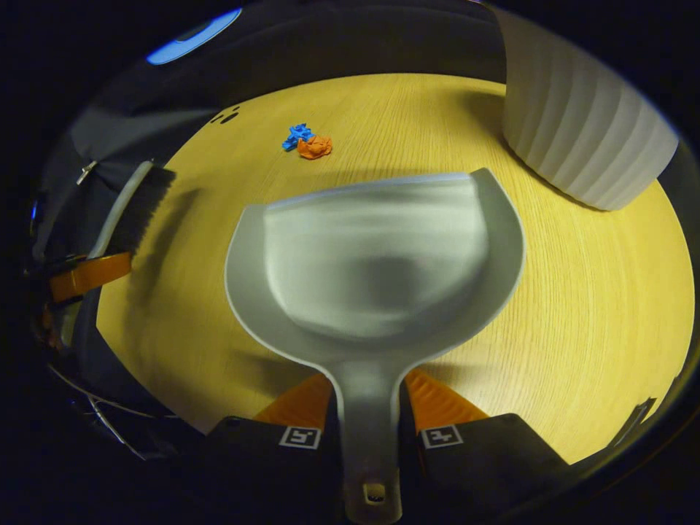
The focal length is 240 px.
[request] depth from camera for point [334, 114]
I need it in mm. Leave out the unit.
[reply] 272
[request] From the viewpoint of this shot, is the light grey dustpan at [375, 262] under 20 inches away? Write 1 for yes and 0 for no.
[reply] 1
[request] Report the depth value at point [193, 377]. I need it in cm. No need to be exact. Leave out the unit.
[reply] 17
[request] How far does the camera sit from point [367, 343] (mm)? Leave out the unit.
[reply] 146
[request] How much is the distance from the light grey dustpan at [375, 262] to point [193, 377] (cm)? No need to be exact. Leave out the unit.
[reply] 22
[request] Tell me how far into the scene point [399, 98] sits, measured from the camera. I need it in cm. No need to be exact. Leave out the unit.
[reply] 26
